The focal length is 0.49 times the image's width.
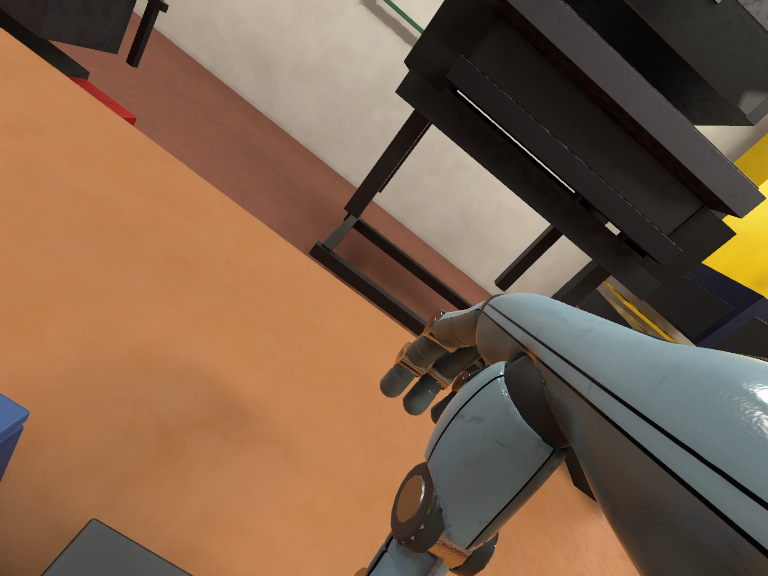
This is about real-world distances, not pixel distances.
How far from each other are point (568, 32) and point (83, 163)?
4.940 ft

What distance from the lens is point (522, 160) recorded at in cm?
168.6

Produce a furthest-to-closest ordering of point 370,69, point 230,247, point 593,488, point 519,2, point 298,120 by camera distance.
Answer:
point 298,120, point 370,69, point 519,2, point 230,247, point 593,488

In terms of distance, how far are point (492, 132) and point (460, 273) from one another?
3.075 meters

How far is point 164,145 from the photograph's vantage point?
7.980 ft

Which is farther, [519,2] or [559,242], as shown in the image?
[559,242]

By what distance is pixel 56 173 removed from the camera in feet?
1.343

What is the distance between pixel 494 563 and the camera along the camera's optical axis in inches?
15.40

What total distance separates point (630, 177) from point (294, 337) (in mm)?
1747

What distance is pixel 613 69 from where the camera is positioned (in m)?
1.360

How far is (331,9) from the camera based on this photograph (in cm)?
392.5

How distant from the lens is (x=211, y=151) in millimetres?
2800

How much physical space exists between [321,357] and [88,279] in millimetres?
236

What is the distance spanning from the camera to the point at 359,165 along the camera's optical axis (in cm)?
447.1

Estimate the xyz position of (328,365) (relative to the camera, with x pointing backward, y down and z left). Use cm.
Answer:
(-45.7, 9.0, 6.5)

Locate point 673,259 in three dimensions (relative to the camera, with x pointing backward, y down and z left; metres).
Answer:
(-1.757, -0.128, -1.297)

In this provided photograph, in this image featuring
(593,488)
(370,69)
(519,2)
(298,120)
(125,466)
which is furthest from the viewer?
(298,120)

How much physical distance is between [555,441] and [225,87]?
16.403ft

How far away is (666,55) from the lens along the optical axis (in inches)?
63.92

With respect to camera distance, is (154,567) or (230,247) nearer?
(154,567)

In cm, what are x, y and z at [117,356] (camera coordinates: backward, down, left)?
(-30.4, 5.3, 20.7)

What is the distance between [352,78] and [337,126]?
503 mm

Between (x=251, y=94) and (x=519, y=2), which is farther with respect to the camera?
(x=251, y=94)
